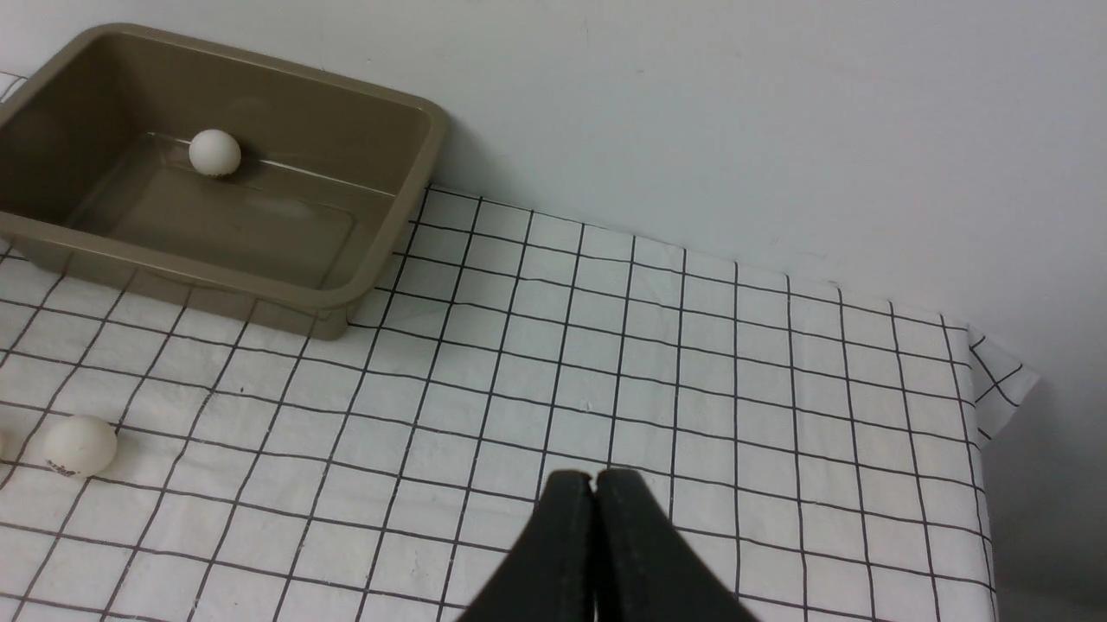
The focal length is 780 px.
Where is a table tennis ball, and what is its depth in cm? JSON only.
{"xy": [213, 149], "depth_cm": 65.2}
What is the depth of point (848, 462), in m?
0.60
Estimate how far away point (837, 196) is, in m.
0.63
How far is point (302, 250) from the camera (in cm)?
64.9
